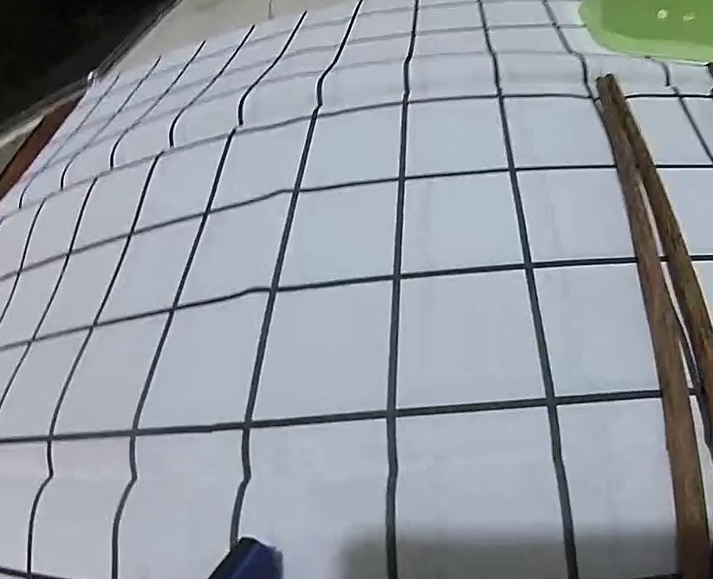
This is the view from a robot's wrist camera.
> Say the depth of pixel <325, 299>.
Around 16.1 centimeters.
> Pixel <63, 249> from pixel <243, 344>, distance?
Around 13.4 centimeters.
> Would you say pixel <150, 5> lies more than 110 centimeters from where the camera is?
No.
